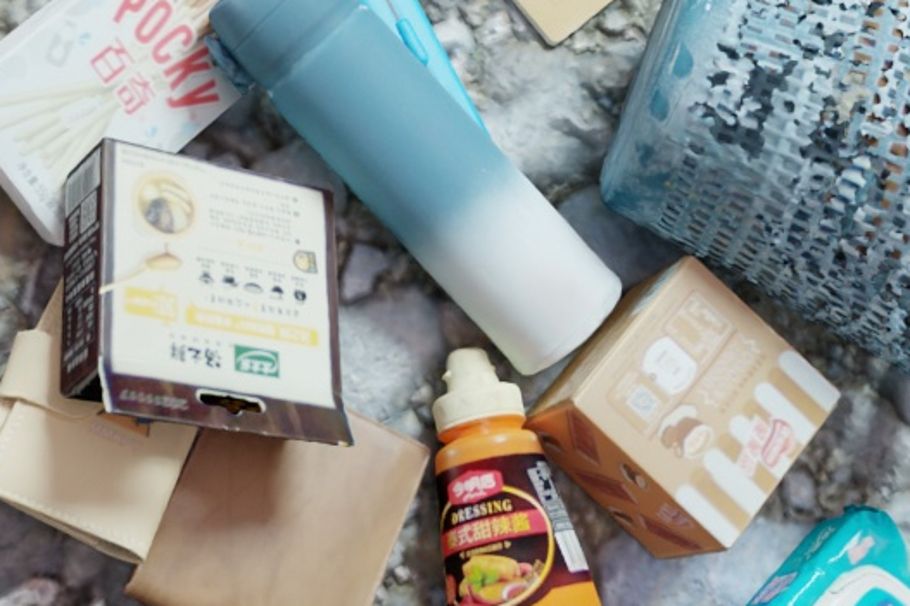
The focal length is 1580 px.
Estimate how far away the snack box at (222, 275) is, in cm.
66.6
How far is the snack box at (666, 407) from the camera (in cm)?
72.4
